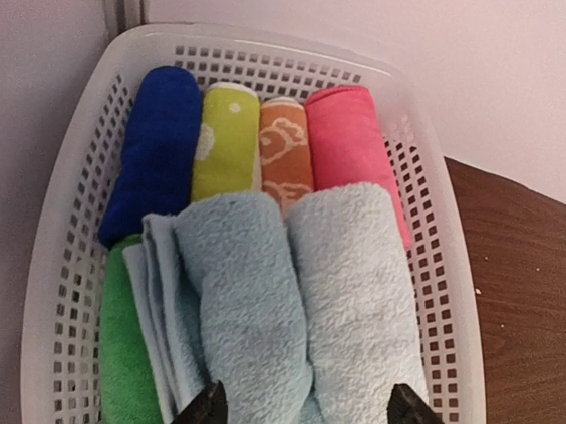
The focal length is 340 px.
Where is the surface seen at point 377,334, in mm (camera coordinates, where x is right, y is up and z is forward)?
(44, -58, 147)

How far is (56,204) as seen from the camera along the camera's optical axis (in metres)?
0.154

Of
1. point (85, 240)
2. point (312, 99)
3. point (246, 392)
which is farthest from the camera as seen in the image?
point (312, 99)

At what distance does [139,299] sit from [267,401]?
0.249ft

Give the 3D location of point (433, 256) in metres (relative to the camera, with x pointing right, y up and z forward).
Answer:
(0.107, -0.031, 0.224)

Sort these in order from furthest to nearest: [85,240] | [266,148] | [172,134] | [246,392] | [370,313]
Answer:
[266,148] > [172,134] > [85,240] > [370,313] > [246,392]

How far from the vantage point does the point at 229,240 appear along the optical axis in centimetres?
15.5

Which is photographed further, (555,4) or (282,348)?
(555,4)

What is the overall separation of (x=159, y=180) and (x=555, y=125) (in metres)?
0.437

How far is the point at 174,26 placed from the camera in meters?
0.232

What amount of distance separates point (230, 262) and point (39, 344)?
10.6 centimetres

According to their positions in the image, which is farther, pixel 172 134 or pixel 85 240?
pixel 172 134

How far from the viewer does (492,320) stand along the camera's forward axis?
1.035 ft

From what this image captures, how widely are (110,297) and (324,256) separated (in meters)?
0.124

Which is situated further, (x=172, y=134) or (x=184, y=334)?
(x=172, y=134)

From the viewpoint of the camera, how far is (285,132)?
26.0 cm

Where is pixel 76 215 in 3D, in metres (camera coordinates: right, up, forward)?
(-0.119, -0.001, 0.170)

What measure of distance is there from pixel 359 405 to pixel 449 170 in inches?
13.57

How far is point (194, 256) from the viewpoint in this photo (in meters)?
0.160

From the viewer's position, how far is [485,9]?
218 mm

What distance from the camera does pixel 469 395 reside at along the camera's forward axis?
169mm

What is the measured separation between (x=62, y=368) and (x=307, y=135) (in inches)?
9.27

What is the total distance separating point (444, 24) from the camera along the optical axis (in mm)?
243
